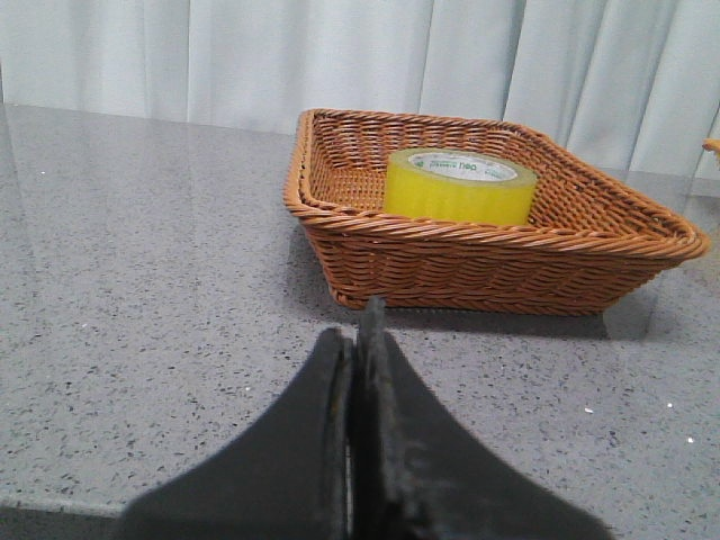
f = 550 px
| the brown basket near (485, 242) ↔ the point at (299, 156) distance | 0.15 metres. |
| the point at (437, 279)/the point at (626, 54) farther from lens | The point at (626, 54). |
